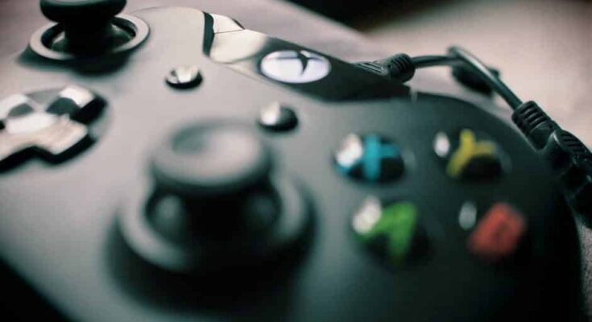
[request] How far from the camera would you say the spot at (109, 32) is?
[reply] 0.191 metres
[request] From the camera, how far is the button cluster at (404, 215)?
[reply] 0.144 metres
[request] At what distance from the camera does the cable connector at (391, 67) appear?
[reply] 0.203 metres
[request] What is the distance between the camera and the xbox logo at (295, 66)?
[reply] 0.176 metres
